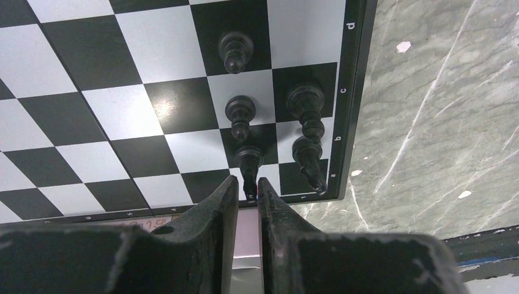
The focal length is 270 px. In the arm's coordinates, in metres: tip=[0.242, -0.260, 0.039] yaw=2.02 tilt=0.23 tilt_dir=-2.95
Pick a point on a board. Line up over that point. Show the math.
Board: at (119, 144)
Where the gripper would land: (247, 179)
Offset right in the picture ≈ -0.073 m
Offset up in the picture ≈ 0.014 m
Picture right, in the arm's axes = (cos(yaw), sin(yaw)) = (cos(2.02), sin(2.02)) = (-0.434, 0.901)
Picture up, in the arm's axes = (-sin(yaw), cos(yaw)) = (-0.901, -0.434)
Move = offset right · picture right + offset up · picture up = -0.073 · (-0.434, 0.901) + 0.014 · (-0.901, -0.434) = (0.019, -0.072) m
Goal = tip + move = (0.242, -0.260) + (0.019, -0.072) = (0.261, -0.332) m
Length of the move = √(0.019² + (-0.072)²) = 0.074 m
Lined up already (within 0.02 m)? 0.074 ≥ 0.02, so no
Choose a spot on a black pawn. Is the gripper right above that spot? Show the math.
Black pawn: at (235, 44)
Where the gripper would land: (247, 179)
Offset right in the picture ≈ -0.004 m
Offset up in the picture ≈ 0.073 m
Picture right, in the arm's axes = (cos(yaw), sin(yaw)) = (cos(2.02), sin(2.02)) = (-0.434, 0.901)
Picture up, in the arm's axes = (-sin(yaw), cos(yaw)) = (-0.901, -0.434)
Move = offset right · picture right + offset up · picture up = -0.004 · (-0.434, 0.901) + 0.073 · (-0.901, -0.434) = (-0.064, -0.035) m
Goal = tip + move = (0.242, -0.260) + (-0.064, -0.035) = (0.178, -0.295) m
Length of the move = √((-0.064)² + (-0.035)²) = 0.073 m
Lined up (within 0.02 m)? 0.073 ≥ 0.02, so no
